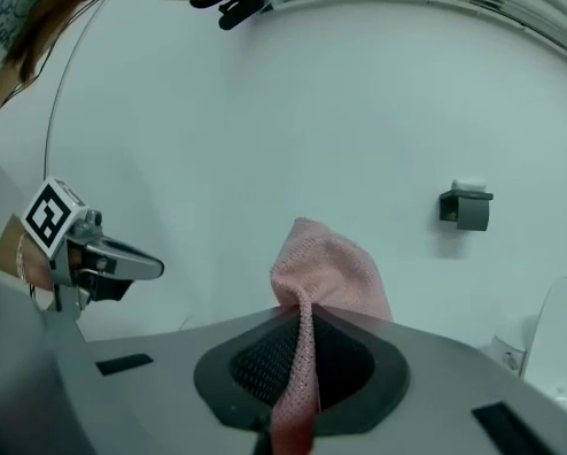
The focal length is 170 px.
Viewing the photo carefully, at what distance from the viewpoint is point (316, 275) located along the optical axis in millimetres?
117

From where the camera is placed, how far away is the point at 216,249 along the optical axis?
907 millimetres

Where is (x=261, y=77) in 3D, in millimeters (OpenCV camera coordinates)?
(-158, -882, 831)

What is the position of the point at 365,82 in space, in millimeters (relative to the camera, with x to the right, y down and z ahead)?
(368, -688, 605)

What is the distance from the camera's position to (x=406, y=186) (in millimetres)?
557

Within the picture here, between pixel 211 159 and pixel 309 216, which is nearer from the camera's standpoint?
pixel 309 216

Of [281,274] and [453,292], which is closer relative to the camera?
[281,274]

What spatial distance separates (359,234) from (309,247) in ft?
1.897

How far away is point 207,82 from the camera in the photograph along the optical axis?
72.5 cm

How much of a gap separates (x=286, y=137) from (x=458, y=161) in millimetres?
768

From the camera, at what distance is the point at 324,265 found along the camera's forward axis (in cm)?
12.0

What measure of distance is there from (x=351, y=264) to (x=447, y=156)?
767 mm

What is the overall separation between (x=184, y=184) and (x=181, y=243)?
0.262 metres

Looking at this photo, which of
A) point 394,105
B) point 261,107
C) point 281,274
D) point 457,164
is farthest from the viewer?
point 261,107

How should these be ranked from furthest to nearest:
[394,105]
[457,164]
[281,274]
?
[394,105] → [457,164] → [281,274]

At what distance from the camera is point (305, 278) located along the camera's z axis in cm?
11.6

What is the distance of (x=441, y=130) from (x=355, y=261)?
0.821 meters

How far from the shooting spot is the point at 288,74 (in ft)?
2.498

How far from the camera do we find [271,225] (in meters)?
0.781

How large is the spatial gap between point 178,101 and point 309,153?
2.106 feet

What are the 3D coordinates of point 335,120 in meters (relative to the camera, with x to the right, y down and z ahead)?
(0.223, -0.478, 0.665)

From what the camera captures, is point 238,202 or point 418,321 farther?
point 238,202

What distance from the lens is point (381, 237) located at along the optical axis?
0.597 metres
